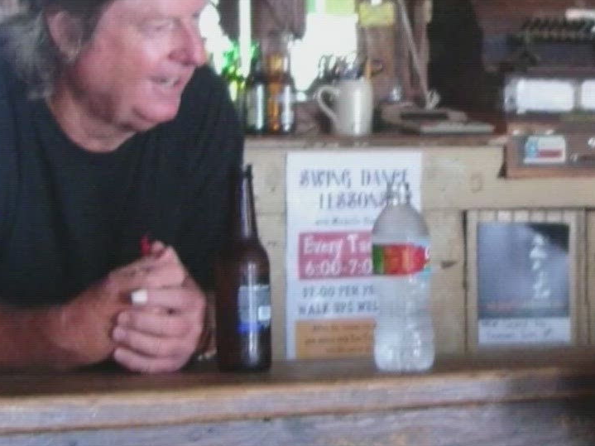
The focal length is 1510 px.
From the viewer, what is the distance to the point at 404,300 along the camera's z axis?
7.05ft

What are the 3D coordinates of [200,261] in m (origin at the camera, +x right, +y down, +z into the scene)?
(-0.14, 0.06, 2.25)

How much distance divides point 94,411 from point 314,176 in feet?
8.21

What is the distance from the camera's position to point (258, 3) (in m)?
4.38

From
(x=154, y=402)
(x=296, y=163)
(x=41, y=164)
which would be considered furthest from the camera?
(x=296, y=163)

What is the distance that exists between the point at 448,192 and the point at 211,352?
2039mm

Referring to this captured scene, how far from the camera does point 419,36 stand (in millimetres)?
4579

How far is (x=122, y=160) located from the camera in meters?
2.24

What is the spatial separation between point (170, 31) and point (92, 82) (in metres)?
0.13

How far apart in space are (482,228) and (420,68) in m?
0.57

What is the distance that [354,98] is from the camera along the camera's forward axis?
4223 millimetres

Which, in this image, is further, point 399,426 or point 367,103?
point 367,103

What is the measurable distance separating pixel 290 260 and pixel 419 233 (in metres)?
1.96

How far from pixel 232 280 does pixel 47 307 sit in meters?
0.25

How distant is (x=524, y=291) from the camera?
4.31 m

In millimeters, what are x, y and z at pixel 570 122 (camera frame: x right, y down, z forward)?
(778, -287, 4271)

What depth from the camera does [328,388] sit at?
1764 mm

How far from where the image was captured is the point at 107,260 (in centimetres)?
224

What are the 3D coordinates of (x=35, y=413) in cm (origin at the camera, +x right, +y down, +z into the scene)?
(-28, 20, 168)

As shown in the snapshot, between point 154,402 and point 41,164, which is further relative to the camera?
point 41,164

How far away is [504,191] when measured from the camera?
14.0 feet

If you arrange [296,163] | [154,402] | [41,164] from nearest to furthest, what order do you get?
[154,402], [41,164], [296,163]

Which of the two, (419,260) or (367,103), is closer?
(419,260)
